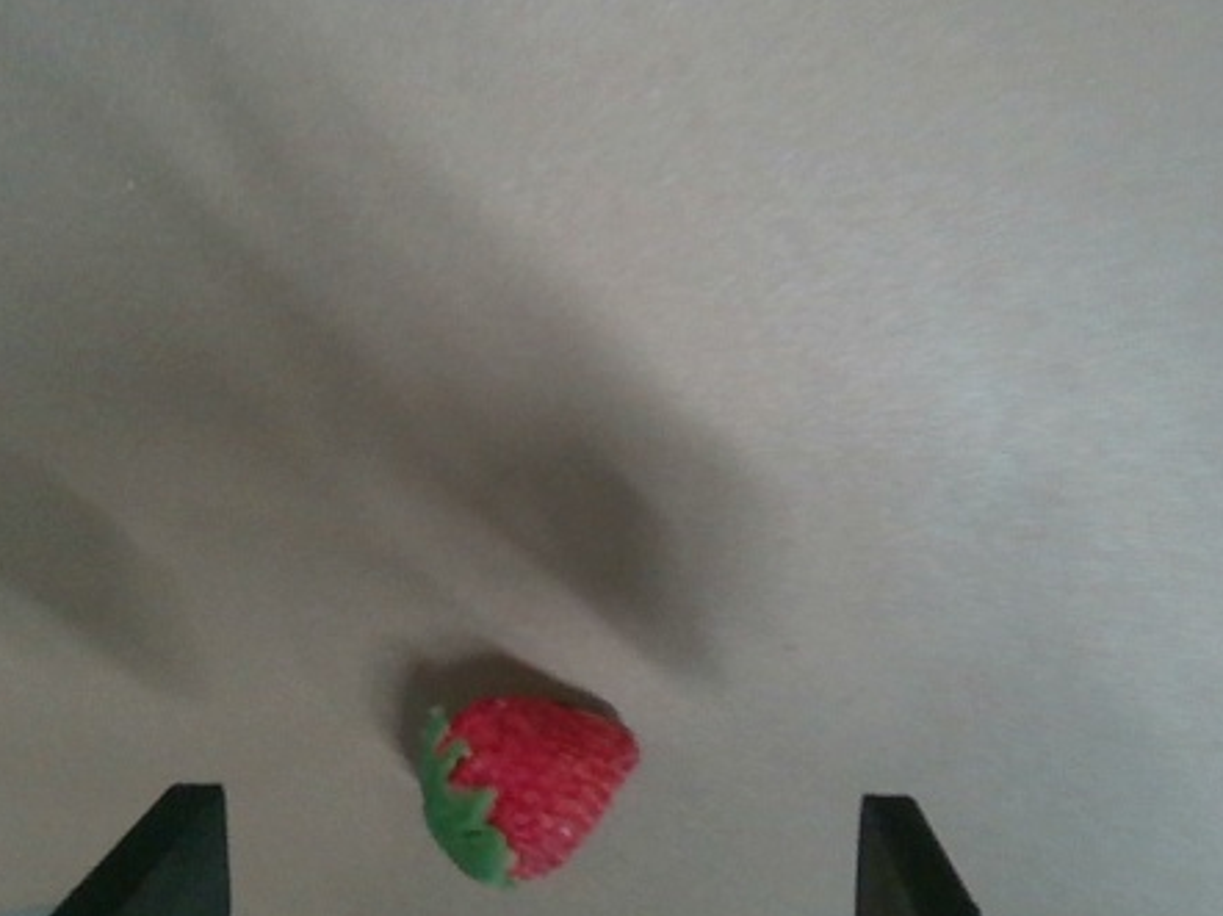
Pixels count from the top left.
the strawberry at pixel x=521, y=776 width estimate:
3.0 centimeters
distance from camera to the strawberry at pixel x=521, y=776:
17.0 centimeters
